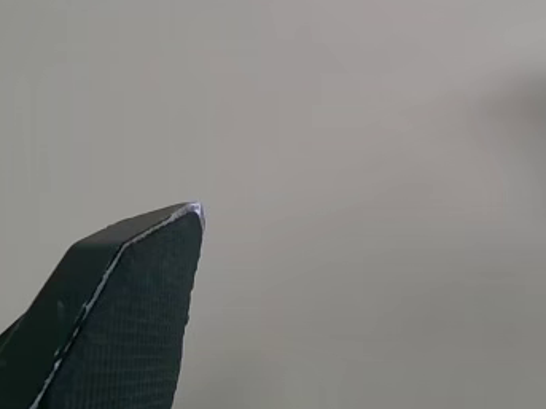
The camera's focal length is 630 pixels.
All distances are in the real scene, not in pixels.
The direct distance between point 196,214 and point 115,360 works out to three centimetres.
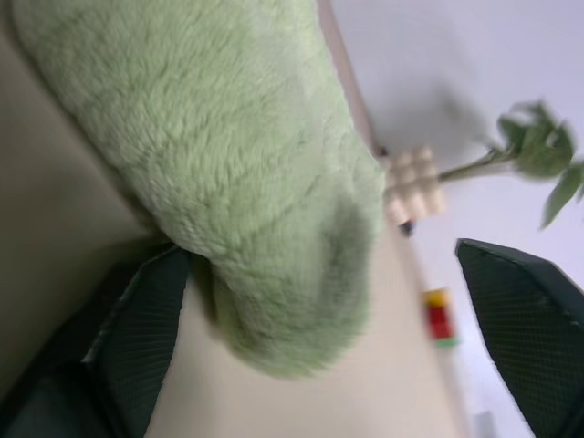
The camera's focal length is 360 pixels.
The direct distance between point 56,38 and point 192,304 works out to six centimetres.
